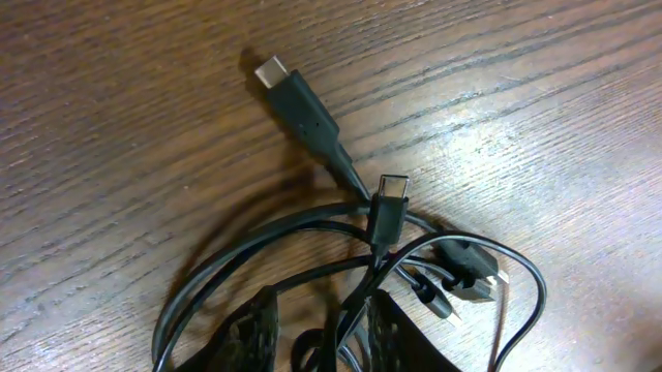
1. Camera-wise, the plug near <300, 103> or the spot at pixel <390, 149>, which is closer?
The plug near <300, 103>
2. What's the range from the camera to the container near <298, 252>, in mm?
I can't spot any container.
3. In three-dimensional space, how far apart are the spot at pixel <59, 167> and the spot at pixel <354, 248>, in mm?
Roughly 98 mm
